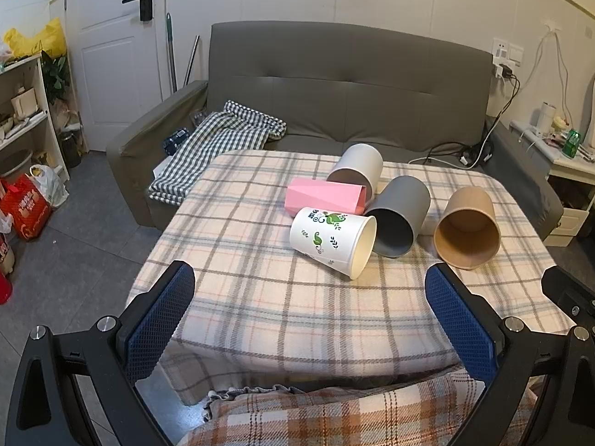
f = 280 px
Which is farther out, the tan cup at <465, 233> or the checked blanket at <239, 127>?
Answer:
The checked blanket.
